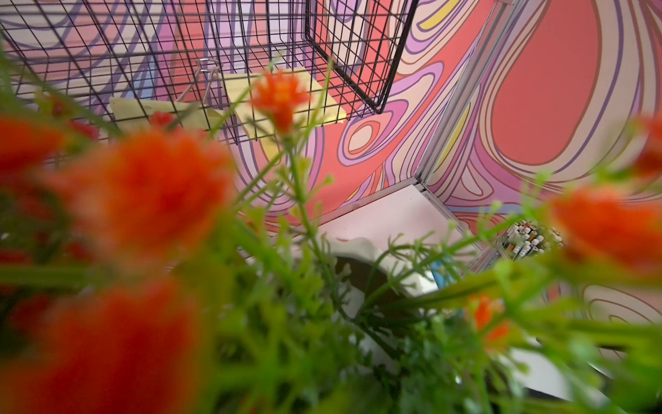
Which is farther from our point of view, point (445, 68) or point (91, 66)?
point (445, 68)

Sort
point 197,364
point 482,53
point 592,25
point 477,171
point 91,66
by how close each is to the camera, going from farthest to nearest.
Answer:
point 477,171
point 482,53
point 592,25
point 91,66
point 197,364

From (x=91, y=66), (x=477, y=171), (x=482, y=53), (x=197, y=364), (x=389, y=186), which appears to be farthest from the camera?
(x=389, y=186)

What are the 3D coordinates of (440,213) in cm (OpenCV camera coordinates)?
(29.2, 2.6, 62.3)

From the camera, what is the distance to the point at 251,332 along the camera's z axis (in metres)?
0.06

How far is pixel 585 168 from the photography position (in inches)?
16.15

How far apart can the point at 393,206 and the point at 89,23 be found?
589mm

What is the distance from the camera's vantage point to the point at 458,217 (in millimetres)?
689

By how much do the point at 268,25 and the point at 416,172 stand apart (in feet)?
1.91

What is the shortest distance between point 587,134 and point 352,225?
1.488 feet

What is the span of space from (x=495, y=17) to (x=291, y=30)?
1.381 ft

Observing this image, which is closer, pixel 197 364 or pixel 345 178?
pixel 197 364

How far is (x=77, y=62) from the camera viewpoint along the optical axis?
0.23 m

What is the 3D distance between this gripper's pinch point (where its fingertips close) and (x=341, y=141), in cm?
41.7

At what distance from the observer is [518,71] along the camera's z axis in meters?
0.45

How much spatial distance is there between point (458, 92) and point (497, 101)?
0.09 meters

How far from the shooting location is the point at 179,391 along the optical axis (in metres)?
0.06

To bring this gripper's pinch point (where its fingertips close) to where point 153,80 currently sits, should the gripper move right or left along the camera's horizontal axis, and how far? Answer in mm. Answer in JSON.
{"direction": "left", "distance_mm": 203}

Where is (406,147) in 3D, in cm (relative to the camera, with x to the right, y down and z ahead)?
(19.6, -13.8, 61.0)

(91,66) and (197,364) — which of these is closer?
(197,364)

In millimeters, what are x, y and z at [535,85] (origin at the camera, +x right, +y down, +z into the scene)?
(385, -210, 437)

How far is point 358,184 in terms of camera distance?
59.9cm

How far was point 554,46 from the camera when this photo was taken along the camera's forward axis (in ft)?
1.30

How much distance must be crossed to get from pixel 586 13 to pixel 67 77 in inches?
26.92

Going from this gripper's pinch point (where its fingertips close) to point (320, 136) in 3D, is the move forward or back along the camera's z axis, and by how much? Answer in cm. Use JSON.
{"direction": "forward", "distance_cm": 34.5}

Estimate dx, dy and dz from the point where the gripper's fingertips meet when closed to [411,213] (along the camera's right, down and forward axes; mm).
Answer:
(212, -27, 520)

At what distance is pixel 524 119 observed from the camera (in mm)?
471
